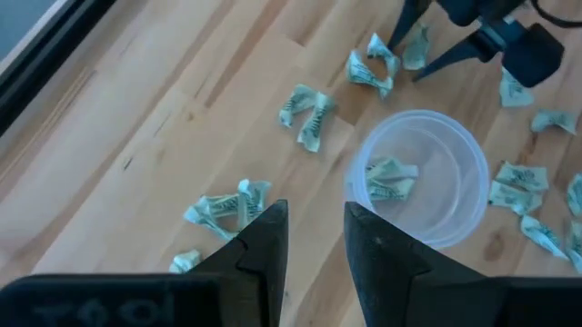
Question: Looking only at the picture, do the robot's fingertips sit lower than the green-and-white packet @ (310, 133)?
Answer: yes

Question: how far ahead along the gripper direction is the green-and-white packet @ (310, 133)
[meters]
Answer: 0.19 m

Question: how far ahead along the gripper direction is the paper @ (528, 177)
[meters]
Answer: 0.20 m

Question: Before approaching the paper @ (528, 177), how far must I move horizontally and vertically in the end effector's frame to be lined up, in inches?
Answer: 10 in right, then 3 in down

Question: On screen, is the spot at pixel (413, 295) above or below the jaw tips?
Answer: below

